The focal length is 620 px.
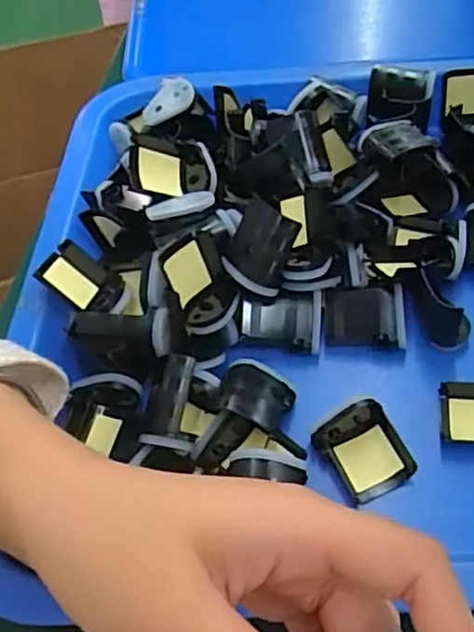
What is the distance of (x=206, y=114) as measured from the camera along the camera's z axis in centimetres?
42.5

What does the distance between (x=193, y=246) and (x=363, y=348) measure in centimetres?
10.3

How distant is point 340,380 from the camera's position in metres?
0.318

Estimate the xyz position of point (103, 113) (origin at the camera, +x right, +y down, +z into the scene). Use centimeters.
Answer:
(-8.3, -12.9, 41.2)

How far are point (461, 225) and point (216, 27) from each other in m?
0.452

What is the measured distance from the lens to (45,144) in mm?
931

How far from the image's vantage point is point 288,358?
1.060 ft

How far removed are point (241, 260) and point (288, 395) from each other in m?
0.075

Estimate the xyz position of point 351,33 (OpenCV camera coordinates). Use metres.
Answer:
(0.124, -0.301, 0.655)

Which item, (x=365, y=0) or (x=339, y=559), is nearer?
(x=339, y=559)

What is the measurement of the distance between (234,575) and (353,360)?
7.14 inches

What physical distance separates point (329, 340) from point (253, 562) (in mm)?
181

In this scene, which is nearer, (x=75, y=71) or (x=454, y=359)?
(x=454, y=359)

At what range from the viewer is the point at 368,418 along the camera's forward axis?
0.285 m

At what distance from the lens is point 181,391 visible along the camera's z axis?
0.276 m

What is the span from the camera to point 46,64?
0.848 metres

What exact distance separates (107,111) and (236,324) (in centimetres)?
18.3

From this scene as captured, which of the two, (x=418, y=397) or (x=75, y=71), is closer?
(x=418, y=397)

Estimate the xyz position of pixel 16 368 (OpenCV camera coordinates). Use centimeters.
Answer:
(-8.5, 2.1, 25.5)

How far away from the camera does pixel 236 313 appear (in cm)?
31.7

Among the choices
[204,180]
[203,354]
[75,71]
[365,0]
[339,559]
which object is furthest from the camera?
[75,71]

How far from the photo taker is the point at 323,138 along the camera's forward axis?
0.357m

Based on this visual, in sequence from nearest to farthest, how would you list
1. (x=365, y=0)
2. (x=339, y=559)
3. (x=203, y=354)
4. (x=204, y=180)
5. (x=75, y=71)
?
(x=339, y=559) < (x=203, y=354) < (x=204, y=180) < (x=365, y=0) < (x=75, y=71)
